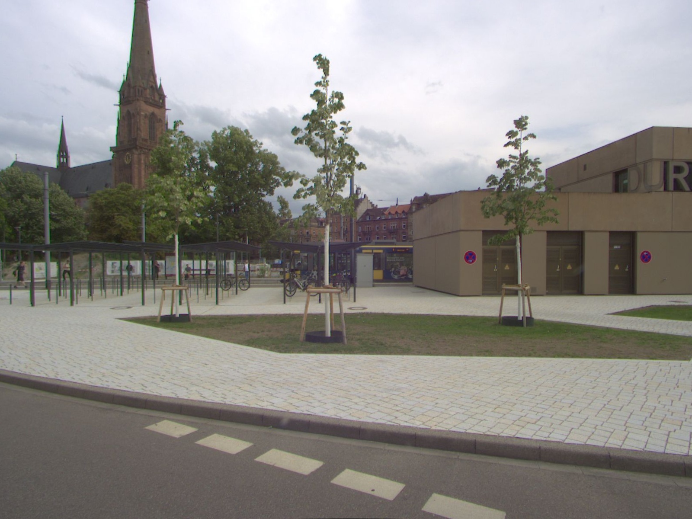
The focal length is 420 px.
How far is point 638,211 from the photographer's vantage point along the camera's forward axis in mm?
19493

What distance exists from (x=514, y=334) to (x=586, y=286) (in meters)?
11.2

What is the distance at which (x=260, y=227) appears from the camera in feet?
197

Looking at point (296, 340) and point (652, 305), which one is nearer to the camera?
point (296, 340)

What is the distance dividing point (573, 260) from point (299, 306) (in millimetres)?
12812

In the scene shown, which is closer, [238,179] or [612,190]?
[612,190]

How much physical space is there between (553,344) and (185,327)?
29.6 feet

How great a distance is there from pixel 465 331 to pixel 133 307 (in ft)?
41.7

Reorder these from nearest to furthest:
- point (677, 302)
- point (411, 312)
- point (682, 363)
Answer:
point (682, 363)
point (411, 312)
point (677, 302)

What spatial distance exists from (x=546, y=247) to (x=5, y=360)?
1915 centimetres

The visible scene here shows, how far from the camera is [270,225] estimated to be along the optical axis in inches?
2438

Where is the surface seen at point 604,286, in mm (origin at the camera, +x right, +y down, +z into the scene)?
(11814, 1173, 19359)

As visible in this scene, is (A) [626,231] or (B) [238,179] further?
(B) [238,179]

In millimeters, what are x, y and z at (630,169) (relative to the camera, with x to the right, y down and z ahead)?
(14052, -4251, 20972)

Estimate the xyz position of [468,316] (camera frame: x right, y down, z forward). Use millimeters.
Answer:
(4121, 1849, 14263)

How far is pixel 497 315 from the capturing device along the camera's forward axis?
46.7 ft

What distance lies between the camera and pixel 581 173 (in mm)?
24858

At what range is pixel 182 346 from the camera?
318 inches

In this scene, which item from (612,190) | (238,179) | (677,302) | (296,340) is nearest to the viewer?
(296,340)

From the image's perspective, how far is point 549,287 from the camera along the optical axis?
19.5 metres

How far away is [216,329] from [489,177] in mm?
8789

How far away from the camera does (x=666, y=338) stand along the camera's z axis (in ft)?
31.1

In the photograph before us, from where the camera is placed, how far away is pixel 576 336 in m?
10.1
